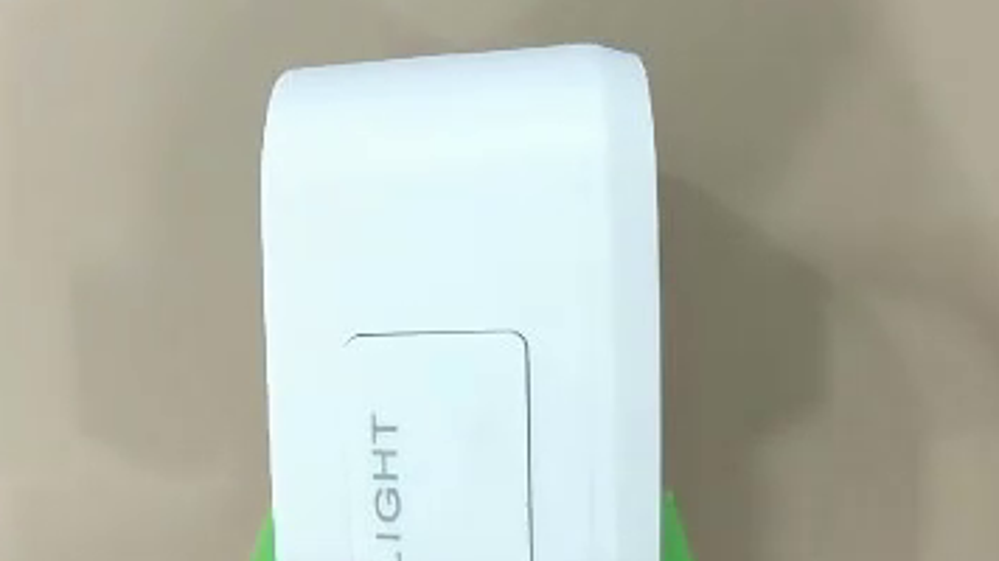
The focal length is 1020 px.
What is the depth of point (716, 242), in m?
0.188
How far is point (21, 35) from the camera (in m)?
0.193
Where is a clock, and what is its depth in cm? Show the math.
Position in the image: (458, 514)
Edge pixels: (269, 483), (662, 474)
Size in pixels = sqrt((662 - 269)^2 + (483 - 474)^2) = 393 px
Physical size: about 4.6 cm
Depth = focal length * physical size / size in pixels = 1020 * 4.6 / 393 = 11.9 cm
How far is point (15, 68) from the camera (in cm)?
19.3
